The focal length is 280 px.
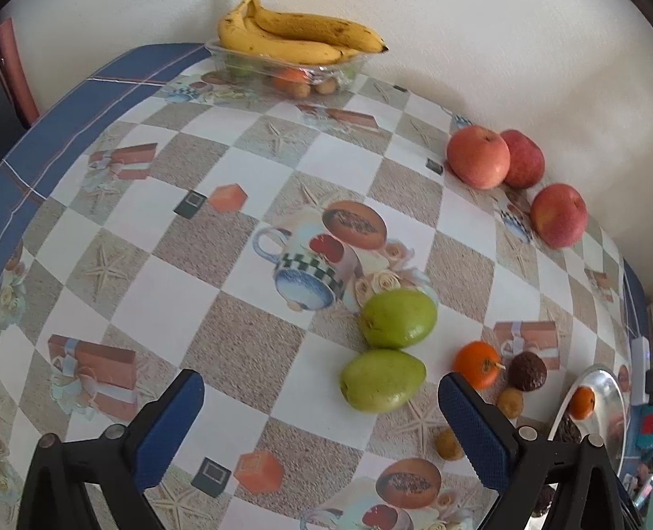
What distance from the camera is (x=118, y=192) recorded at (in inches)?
7.70

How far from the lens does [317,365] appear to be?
0.553 ft

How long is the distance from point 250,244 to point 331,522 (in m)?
0.199

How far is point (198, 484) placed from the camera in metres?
0.119

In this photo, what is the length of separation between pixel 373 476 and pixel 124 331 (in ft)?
0.629

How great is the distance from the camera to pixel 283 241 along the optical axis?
20.0 centimetres

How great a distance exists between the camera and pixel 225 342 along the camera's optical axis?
16.4cm

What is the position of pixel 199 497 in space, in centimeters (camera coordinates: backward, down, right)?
(-11.5, 14.0, -7.8)

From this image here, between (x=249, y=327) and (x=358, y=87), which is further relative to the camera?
(x=358, y=87)

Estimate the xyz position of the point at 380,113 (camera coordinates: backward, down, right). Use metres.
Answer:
(-0.301, -0.183, 0.065)

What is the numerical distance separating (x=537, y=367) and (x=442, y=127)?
298 mm

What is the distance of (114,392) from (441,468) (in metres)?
0.230

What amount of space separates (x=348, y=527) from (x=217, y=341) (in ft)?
0.493

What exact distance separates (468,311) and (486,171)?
0.466 feet

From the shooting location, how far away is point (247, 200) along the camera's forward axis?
8.27 inches

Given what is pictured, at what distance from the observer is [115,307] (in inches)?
6.20

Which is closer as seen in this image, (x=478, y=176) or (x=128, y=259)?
(x=128, y=259)

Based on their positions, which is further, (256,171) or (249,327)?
(256,171)

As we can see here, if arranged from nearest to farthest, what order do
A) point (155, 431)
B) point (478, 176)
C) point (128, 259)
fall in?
point (155, 431)
point (128, 259)
point (478, 176)

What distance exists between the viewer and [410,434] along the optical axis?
0.157 metres

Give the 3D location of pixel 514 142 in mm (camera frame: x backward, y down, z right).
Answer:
(-255, -148, 219)

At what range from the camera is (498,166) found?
0.231 meters

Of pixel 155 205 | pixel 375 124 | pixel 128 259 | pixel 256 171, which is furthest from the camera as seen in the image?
pixel 375 124
